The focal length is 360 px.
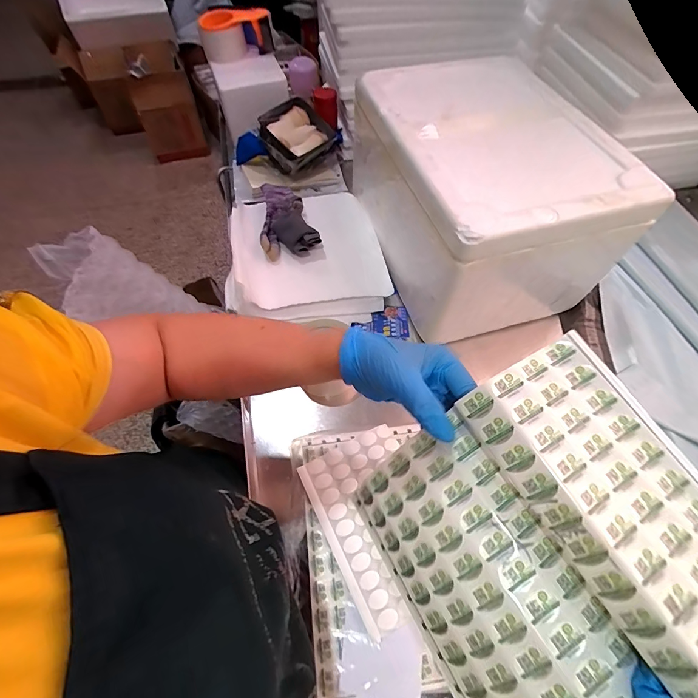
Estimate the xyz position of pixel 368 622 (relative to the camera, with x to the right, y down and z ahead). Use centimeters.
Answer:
(2.2, 30.6, 40.1)

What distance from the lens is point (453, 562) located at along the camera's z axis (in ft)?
0.857

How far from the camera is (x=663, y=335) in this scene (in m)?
0.663

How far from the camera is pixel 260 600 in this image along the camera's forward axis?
0.850 ft

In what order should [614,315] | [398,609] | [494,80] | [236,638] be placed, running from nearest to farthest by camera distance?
[236,638] < [398,609] < [494,80] < [614,315]

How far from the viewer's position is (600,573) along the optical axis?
0.212 meters

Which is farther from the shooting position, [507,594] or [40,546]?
[507,594]

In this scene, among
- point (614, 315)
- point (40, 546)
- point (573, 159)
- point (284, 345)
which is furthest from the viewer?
point (614, 315)

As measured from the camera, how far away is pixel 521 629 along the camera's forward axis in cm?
23.4

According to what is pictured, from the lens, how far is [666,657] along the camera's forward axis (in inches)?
7.71

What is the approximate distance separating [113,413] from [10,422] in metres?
0.111

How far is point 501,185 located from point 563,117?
8.06 inches

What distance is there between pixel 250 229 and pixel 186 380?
0.438m

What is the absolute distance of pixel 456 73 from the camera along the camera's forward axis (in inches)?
23.56

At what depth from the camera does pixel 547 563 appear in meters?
0.243

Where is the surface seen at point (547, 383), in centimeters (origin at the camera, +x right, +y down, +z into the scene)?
(14.1, 2.5, 25.5)

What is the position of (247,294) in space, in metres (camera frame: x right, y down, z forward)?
(-0.173, -0.092, 0.608)

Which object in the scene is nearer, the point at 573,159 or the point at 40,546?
the point at 40,546

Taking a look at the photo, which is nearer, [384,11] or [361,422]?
[361,422]

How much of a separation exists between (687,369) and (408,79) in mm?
698

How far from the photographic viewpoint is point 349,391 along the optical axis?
23.31 inches

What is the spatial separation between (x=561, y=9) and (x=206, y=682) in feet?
3.575

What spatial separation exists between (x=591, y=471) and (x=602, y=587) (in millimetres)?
65
